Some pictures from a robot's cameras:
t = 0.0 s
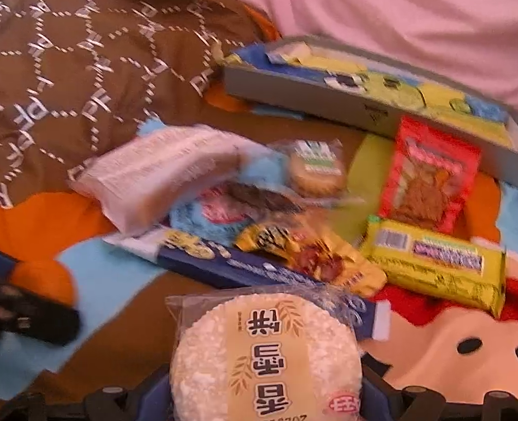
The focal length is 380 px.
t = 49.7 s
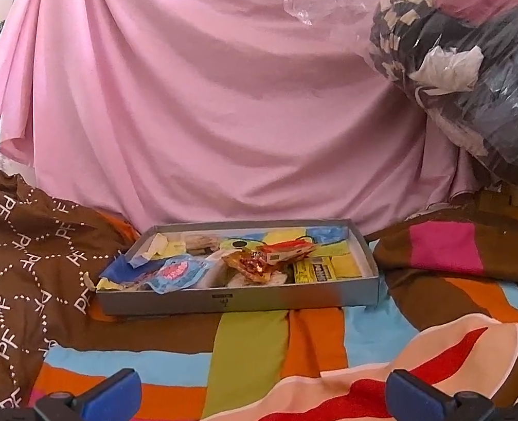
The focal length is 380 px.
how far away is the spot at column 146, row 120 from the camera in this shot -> About 26.9 inches from the camera.
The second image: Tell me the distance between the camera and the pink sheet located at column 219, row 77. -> Somewhere near 27.1 inches.
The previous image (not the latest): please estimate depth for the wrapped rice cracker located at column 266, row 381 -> Estimated at 4.3 inches.
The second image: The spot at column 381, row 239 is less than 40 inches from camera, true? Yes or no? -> Yes.
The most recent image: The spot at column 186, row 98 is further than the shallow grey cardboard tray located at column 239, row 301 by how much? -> 10.1 inches.
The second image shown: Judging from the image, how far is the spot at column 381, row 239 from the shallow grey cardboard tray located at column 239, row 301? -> They're about 8.2 inches apart.
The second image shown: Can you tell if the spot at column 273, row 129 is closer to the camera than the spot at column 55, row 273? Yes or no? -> No.
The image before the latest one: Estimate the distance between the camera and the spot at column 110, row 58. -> Estimated at 14.9 inches.
